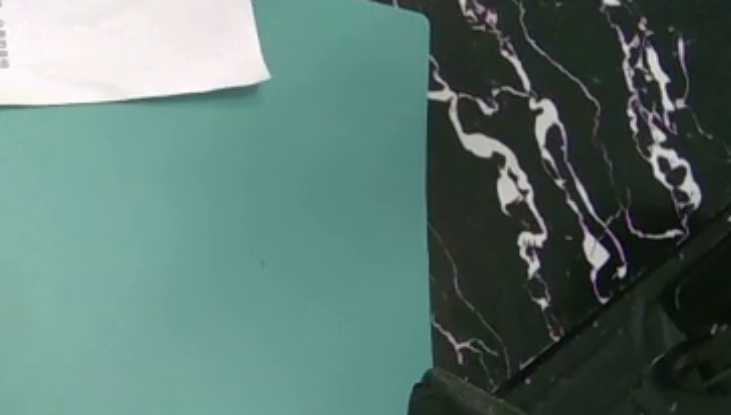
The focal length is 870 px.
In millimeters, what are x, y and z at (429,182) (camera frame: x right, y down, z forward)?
(29, -12, 452)

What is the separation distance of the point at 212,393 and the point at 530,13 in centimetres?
27.3

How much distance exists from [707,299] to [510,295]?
4.83 inches

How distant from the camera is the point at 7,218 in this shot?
33.7 centimetres

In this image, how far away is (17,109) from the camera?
347 mm

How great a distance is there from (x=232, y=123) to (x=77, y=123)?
7.2 centimetres

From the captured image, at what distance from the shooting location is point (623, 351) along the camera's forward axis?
497 mm

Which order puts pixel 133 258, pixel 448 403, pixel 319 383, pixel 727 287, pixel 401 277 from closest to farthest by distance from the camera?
1. pixel 448 403
2. pixel 133 258
3. pixel 319 383
4. pixel 401 277
5. pixel 727 287

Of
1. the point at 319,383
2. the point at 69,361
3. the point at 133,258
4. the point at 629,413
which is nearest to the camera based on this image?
the point at 69,361

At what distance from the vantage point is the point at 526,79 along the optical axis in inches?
19.50

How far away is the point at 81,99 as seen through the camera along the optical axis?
36.0 cm

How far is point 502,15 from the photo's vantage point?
0.495 metres

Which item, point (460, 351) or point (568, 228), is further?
point (568, 228)

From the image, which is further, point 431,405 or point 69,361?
point 69,361

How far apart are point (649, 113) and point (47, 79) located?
1.115 feet

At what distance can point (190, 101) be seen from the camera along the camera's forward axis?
389mm

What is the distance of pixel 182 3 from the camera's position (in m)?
0.394

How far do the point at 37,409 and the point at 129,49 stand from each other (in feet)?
0.527

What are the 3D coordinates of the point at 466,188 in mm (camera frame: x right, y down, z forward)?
(48, -9, 463)

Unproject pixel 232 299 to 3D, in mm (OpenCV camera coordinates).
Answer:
(-59, 40, 382)

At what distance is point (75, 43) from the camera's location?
1.194 feet

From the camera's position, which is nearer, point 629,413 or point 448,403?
point 448,403

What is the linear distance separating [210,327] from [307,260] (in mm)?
57
